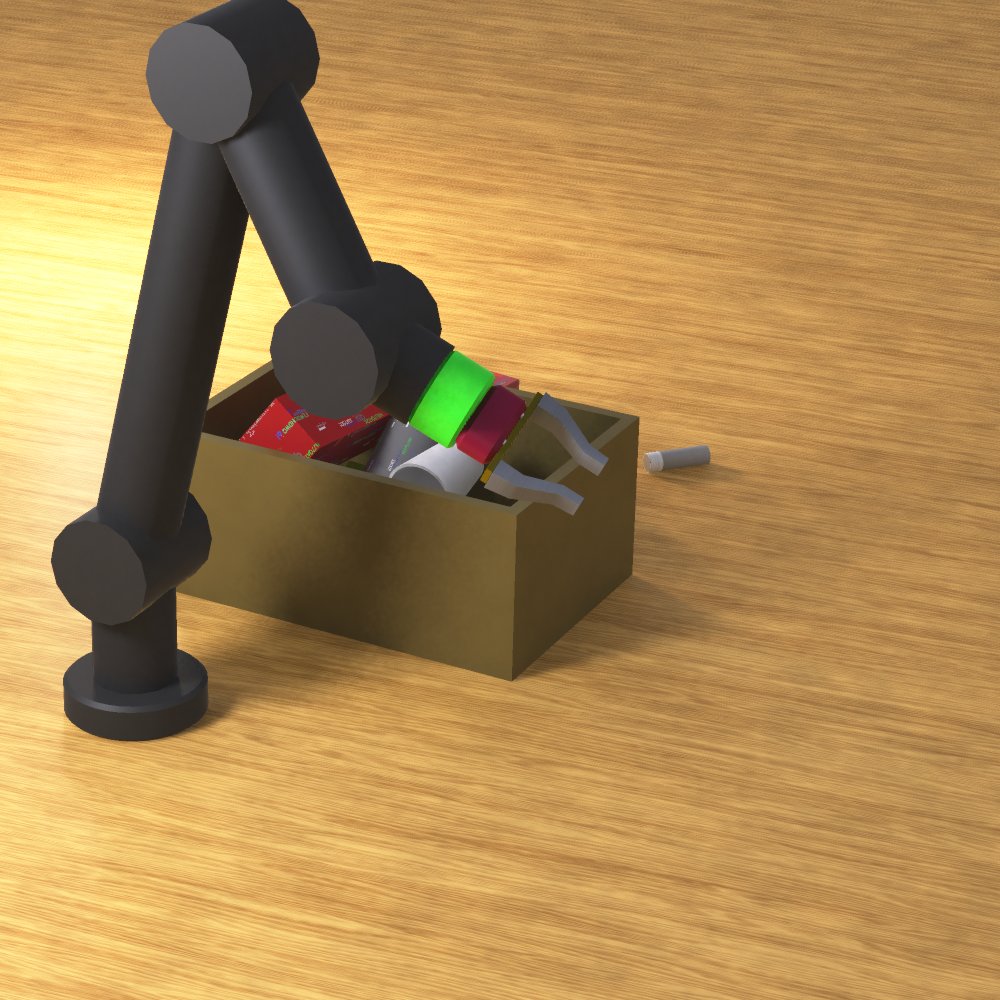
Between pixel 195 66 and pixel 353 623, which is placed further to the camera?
pixel 353 623

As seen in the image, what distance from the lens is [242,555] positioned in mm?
3005

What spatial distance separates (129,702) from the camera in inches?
109.59

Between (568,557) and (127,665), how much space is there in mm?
443

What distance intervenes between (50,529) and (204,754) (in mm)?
491

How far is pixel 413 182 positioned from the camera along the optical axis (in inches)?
164.18

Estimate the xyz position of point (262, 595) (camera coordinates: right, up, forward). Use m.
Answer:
(-0.227, -0.091, 3.011)

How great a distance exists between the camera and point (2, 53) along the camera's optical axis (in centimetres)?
464.9

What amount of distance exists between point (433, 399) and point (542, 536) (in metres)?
0.425

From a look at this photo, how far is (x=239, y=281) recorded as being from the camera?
3.825 m

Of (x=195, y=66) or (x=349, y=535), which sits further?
(x=349, y=535)

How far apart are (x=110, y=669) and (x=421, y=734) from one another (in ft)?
0.927

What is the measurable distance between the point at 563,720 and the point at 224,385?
2.764ft

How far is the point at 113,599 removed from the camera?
2.739 metres

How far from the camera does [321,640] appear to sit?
117.14 inches

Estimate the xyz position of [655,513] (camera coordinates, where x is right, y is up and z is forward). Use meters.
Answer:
(0.161, -0.014, 3.250)

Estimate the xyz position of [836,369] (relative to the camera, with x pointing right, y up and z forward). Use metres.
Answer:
(0.386, 0.150, 3.616)

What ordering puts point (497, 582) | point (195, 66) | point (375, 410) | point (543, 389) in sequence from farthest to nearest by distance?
point (543, 389)
point (375, 410)
point (497, 582)
point (195, 66)

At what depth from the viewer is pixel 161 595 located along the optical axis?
108.94 inches

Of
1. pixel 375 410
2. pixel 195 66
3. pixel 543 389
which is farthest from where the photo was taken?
pixel 543 389

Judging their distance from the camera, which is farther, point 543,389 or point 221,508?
point 543,389

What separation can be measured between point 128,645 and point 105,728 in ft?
0.253

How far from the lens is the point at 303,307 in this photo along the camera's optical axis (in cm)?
248.4
